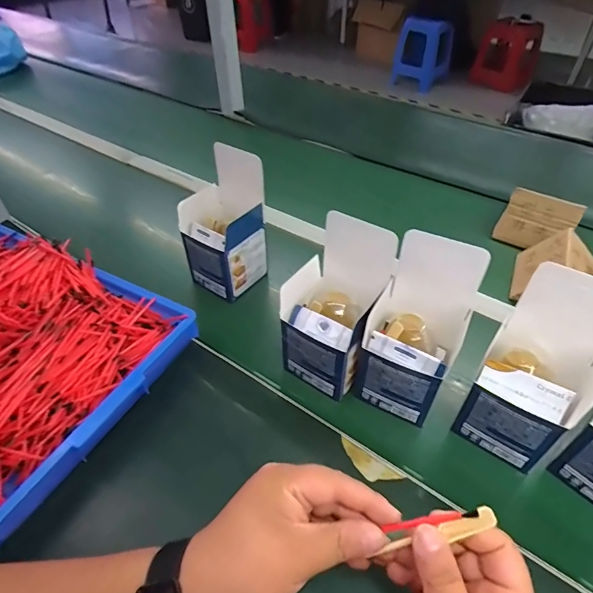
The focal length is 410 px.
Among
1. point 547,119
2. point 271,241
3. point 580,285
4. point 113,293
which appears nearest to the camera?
point 580,285

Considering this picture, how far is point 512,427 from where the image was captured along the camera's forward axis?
38.0cm

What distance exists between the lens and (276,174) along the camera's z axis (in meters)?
1.14

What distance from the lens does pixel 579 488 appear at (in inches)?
15.23

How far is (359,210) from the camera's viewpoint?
103.1 cm

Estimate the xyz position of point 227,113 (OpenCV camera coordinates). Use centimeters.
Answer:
(-18.3, -48.3, 107.7)

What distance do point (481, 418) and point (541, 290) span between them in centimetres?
13.5

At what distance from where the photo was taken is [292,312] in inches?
17.71

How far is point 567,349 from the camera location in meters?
0.39

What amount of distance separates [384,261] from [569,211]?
1.243 ft

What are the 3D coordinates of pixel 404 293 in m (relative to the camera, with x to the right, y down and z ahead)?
(0.117, -0.003, 0.441)

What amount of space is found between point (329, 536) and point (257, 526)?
46 millimetres

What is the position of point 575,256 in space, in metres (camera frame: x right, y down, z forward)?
(0.379, -0.054, 0.555)

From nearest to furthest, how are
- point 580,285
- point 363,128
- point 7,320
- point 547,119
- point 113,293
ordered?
point 580,285
point 7,320
point 113,293
point 363,128
point 547,119

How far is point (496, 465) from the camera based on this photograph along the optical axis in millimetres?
421

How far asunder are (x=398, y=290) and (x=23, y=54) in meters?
1.77

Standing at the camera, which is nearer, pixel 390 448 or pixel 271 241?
pixel 390 448

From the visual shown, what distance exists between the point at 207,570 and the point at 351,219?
0.31 meters

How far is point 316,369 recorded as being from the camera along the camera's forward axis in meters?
0.45

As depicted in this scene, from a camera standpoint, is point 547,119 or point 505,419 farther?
point 547,119

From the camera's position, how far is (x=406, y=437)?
451 mm

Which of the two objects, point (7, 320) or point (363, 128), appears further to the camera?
point (363, 128)

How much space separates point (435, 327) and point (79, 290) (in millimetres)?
413
